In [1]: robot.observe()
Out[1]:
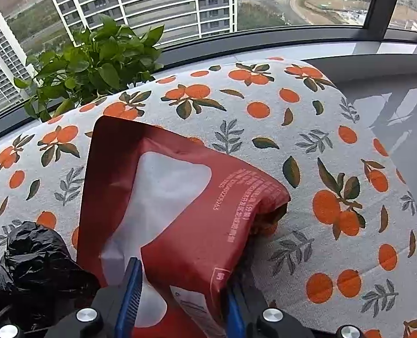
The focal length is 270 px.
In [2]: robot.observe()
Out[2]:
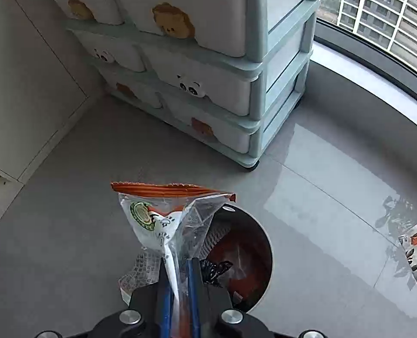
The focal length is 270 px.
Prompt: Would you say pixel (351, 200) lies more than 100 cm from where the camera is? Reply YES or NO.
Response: NO

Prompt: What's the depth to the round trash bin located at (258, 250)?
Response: From where the picture was taken, the round trash bin located at (258, 250) is about 48.1 cm away.

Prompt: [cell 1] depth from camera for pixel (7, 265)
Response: Pixel (7, 265) lies at roughly 12.4 cm from the camera.

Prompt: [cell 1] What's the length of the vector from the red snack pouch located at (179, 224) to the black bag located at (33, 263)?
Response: The 3D distance between the red snack pouch located at (179, 224) and the black bag located at (33, 263) comes to 10.0 cm.

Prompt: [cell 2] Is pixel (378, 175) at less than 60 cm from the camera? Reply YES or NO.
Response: NO

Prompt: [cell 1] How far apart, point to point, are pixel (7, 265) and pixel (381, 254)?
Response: A string stretched from pixel (7, 265) to pixel (381, 254) would measure 26.5 cm.

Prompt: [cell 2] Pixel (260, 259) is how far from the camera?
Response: The camera depth at pixel (260, 259) is 48.2 cm.

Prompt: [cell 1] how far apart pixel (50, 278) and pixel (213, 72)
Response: The distance of pixel (50, 278) from pixel (213, 72) is about 25.1 cm.

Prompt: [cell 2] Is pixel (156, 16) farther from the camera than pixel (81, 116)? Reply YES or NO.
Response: NO

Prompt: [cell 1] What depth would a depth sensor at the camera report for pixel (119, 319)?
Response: The camera is separated from pixel (119, 319) by 7.0 cm.

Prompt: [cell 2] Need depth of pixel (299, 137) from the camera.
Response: Pixel (299, 137) lies at roughly 82.9 cm from the camera.

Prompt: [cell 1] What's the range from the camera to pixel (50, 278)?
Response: From where the picture was taken, pixel (50, 278) is about 12.9 cm away.

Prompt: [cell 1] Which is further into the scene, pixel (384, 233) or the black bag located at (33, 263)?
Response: When pixel (384, 233) and the black bag located at (33, 263) are compared by camera distance, the farther is pixel (384, 233).

